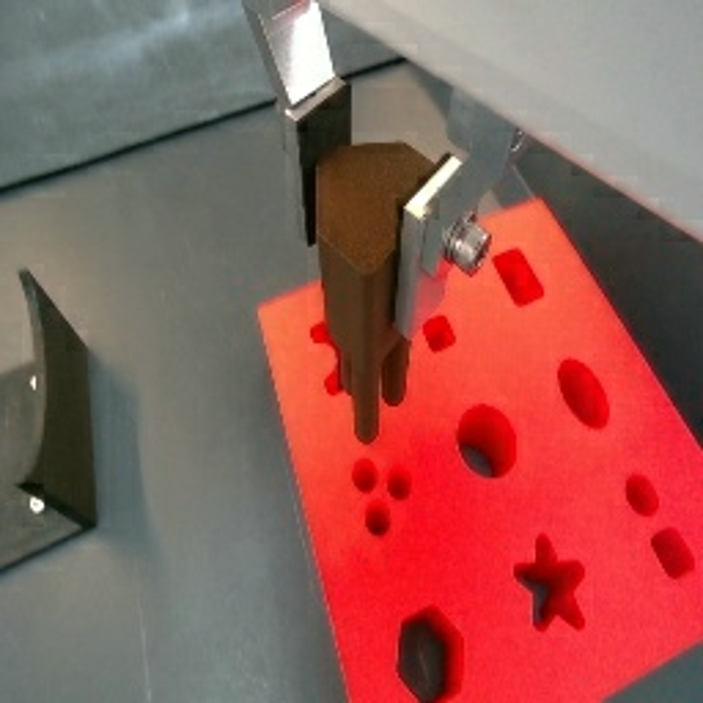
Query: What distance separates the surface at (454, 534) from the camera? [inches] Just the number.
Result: 9.2
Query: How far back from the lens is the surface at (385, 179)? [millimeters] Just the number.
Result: 127
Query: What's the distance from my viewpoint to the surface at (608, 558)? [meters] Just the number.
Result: 0.227
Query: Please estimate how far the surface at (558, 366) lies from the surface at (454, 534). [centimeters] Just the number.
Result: 11.1
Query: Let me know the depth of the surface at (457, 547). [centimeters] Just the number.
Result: 23.2
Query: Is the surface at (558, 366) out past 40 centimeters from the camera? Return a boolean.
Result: False
